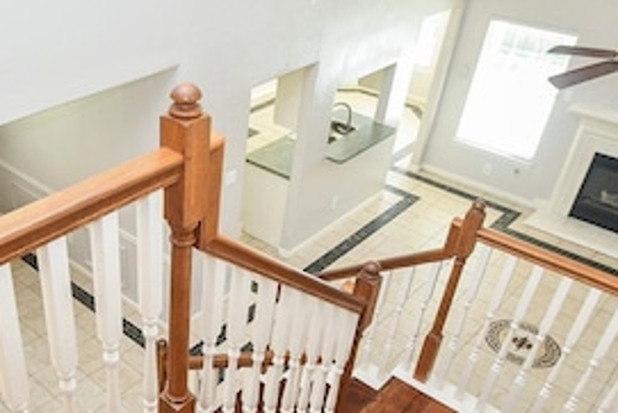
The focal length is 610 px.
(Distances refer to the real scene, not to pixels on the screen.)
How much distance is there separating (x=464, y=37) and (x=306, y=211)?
309cm

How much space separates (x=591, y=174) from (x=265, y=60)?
4.47 m

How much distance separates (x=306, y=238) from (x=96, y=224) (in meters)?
5.64

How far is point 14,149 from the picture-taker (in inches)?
215

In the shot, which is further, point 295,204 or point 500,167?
point 500,167

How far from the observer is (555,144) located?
7.75m

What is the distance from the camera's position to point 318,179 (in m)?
6.32

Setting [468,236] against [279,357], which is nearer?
[279,357]

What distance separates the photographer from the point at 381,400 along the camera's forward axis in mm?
3247

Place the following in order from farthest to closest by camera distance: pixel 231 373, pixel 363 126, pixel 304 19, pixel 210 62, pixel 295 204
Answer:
pixel 363 126 → pixel 295 204 → pixel 304 19 → pixel 210 62 → pixel 231 373

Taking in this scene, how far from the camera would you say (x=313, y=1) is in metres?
4.90

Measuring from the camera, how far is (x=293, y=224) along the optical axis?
627cm

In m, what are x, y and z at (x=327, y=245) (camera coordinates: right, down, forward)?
(0.13, 0.43, 6.79)

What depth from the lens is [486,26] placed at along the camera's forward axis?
303 inches

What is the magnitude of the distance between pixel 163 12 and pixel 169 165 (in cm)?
268

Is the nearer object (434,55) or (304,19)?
(304,19)

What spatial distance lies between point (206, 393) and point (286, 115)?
4.84m

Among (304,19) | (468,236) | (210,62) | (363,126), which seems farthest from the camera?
(363,126)

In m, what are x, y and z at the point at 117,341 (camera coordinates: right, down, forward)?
(-0.39, 0.27, 1.19)

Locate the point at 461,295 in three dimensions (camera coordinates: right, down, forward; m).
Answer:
(1.33, 0.84, 6.10)

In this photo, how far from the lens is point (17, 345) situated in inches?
39.0

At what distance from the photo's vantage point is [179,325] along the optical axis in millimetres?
1415

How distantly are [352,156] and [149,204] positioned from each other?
5.56 metres
